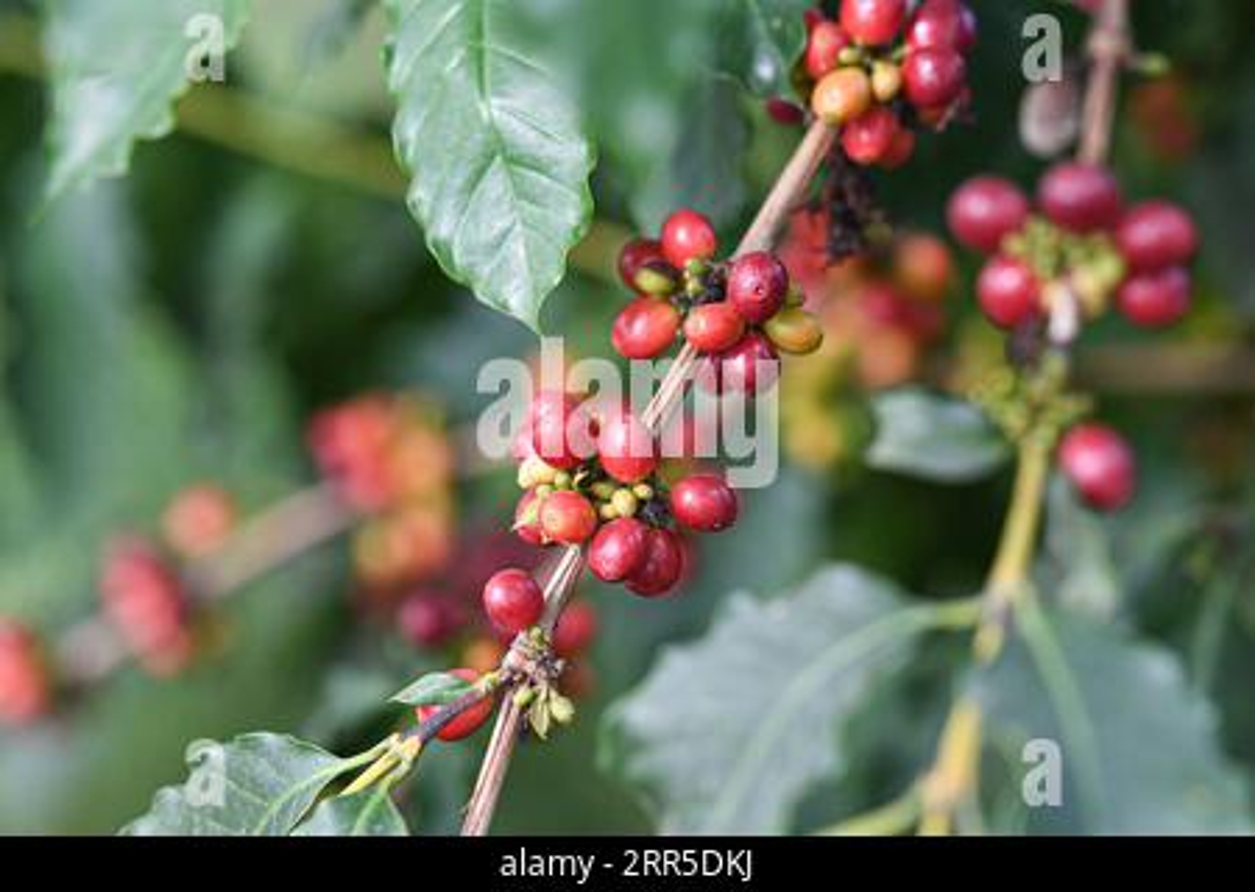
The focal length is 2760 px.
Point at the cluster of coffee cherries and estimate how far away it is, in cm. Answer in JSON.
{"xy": [1075, 249], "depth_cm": 66.2}
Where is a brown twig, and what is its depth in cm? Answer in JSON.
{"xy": [653, 419], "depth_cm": 51.1}
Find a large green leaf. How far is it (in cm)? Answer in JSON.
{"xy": [759, 703], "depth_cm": 67.3}
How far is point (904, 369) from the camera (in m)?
0.844
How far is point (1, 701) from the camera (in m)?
0.935
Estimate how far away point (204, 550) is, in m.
0.962
